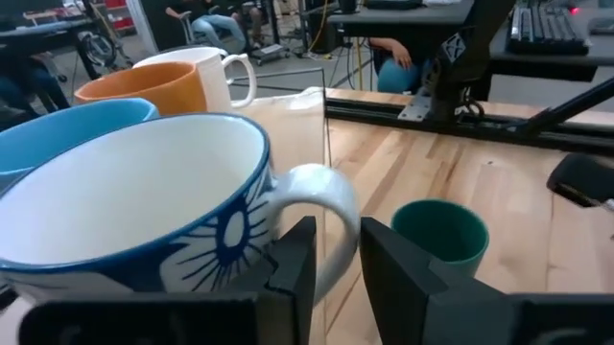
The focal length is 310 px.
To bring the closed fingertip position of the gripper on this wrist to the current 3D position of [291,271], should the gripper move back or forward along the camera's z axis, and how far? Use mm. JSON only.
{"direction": "back", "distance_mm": 43}

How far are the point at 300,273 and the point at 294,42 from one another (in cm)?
517.1

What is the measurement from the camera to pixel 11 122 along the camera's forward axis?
6.458 feet

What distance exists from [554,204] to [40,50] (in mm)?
3378

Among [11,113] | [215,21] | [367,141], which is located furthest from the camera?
[215,21]

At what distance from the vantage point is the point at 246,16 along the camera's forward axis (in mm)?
4519

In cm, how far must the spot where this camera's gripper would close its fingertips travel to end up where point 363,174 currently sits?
41.7

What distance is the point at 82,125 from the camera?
0.637 ft

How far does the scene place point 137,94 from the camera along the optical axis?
8.07 inches

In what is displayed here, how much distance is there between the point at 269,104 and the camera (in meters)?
0.43

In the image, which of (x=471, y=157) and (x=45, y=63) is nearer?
(x=471, y=157)

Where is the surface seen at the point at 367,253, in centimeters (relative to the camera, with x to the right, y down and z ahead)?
(1.7, 2.3, 9.1)

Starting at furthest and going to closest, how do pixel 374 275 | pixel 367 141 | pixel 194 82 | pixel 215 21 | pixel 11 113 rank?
1. pixel 215 21
2. pixel 11 113
3. pixel 367 141
4. pixel 194 82
5. pixel 374 275

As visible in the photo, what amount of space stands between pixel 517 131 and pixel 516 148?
0.03 metres

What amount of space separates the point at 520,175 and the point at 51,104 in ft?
11.73

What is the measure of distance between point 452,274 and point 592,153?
60.1 centimetres

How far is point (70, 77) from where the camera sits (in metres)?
3.22

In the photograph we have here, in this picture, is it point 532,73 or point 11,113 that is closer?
point 532,73

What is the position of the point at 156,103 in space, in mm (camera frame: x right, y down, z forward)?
(-107, -50, 216)

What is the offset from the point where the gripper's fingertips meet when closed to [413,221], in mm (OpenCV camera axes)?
(89, 26, 188)

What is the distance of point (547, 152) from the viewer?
0.51 meters

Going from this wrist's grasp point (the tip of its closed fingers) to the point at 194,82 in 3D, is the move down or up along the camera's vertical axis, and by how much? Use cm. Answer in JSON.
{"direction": "up", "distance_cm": 9.0}

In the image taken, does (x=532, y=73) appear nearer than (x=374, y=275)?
No

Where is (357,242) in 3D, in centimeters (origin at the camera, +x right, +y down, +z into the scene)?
(1.6, 2.2, 10.1)

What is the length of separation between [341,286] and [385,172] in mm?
233

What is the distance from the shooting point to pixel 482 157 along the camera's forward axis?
51.7 cm

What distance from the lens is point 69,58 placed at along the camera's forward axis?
10.417 feet
